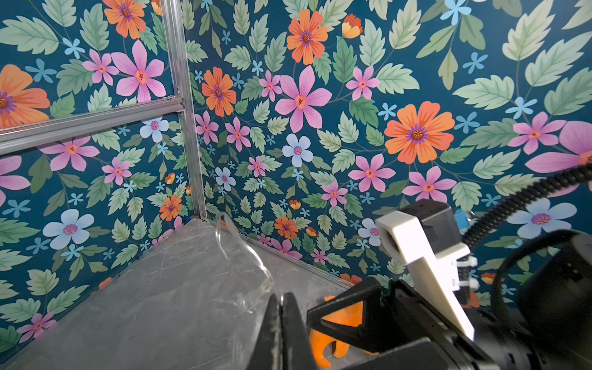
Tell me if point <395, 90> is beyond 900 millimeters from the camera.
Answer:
no
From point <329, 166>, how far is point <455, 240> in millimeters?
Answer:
About 390 millimeters apart.
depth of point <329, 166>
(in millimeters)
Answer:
Point <329, 166> sits about 539 millimeters away.
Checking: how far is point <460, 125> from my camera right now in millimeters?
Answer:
Looks like 383 millimeters.
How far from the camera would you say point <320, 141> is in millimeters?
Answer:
Its depth is about 518 millimeters.
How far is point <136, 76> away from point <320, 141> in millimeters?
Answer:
approx 471 millimeters
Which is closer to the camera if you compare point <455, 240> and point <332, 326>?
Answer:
Point <455, 240> is closer.
